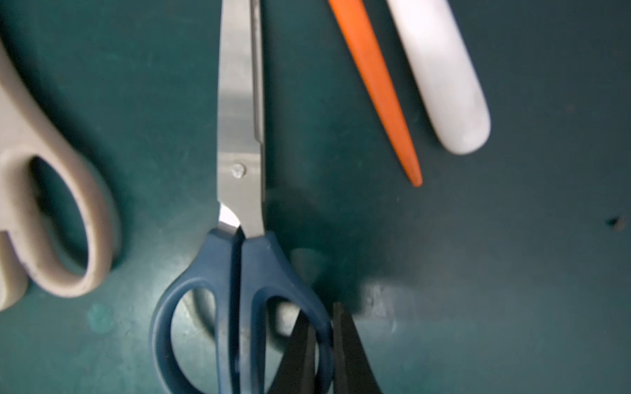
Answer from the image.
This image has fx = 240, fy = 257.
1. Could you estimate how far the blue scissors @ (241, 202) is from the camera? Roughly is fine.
around 8 cm
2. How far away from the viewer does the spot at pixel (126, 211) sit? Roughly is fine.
around 10 cm
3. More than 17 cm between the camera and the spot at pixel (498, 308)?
no
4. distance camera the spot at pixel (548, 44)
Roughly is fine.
around 8 cm
